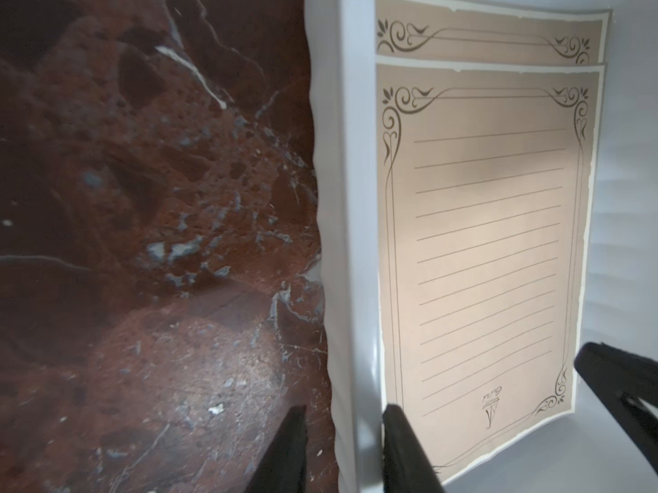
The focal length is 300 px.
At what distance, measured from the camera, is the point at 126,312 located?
12.1 centimetres

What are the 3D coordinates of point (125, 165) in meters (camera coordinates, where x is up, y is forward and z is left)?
(0.027, 0.113, 0.073)

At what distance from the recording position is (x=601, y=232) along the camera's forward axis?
21.2cm

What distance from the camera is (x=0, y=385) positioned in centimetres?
11.1

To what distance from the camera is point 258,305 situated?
141 mm

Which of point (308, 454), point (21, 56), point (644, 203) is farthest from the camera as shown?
point (644, 203)

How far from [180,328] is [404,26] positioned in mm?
159

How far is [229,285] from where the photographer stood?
0.440 ft

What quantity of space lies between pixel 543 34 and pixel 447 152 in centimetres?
9.1

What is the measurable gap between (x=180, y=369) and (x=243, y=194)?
7.5 centimetres

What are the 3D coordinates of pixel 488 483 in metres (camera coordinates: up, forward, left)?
(-0.165, 0.218, -0.119)

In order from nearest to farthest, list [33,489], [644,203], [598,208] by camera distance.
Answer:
[33,489] → [644,203] → [598,208]

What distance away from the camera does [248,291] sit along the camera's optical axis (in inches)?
5.42

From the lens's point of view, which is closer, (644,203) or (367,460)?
(367,460)

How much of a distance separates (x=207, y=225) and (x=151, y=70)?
0.177ft

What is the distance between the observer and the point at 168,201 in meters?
0.120

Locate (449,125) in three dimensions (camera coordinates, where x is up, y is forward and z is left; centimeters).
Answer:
(6.0, 15.7, -6.4)

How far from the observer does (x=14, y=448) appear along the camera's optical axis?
11.5cm

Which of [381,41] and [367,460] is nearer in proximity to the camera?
[367,460]

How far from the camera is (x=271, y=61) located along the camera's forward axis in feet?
0.411

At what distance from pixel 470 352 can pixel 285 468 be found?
163 mm

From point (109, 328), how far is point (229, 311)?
43 mm
